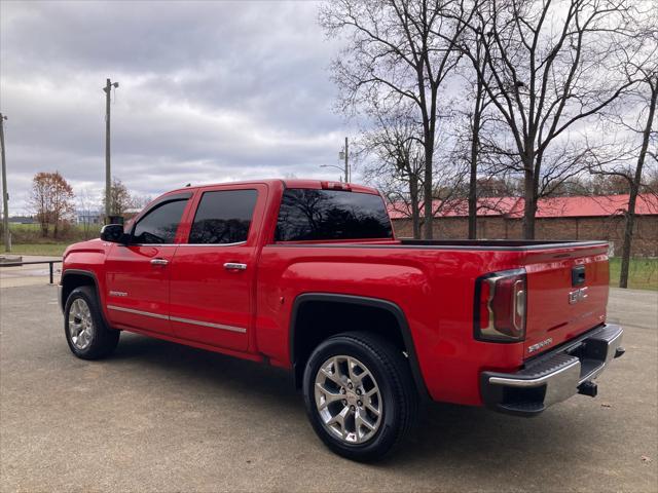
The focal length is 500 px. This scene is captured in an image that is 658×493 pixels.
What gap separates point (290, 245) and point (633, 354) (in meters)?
4.90

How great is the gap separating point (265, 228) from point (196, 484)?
1.83 m

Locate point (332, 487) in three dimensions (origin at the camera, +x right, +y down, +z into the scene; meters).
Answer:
(0.02, 1.40, 2.93)

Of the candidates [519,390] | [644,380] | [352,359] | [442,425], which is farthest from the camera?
[644,380]

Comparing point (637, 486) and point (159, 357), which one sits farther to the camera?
point (159, 357)

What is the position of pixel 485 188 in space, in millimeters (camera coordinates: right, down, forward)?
(6412, -2376, 20625)

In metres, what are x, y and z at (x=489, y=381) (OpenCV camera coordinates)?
(0.86, 0.72, 2.69)

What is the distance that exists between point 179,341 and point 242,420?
1089 mm

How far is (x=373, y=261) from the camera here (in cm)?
315

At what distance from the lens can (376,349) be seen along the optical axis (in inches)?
124

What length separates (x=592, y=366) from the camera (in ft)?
11.1

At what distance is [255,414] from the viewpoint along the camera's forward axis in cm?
405

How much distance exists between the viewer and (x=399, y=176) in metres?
27.7

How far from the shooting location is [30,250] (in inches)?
1495

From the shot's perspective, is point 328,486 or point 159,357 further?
point 159,357

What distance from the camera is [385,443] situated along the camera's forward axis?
3072 millimetres

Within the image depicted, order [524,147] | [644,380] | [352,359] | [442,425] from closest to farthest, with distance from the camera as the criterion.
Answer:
[352,359], [442,425], [644,380], [524,147]

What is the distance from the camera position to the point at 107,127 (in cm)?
2308

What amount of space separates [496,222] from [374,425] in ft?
160

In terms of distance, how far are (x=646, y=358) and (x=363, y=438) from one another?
14.7ft

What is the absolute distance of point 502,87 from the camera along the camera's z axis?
1844 cm

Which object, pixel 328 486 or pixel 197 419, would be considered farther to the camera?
pixel 197 419

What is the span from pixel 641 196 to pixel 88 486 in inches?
905
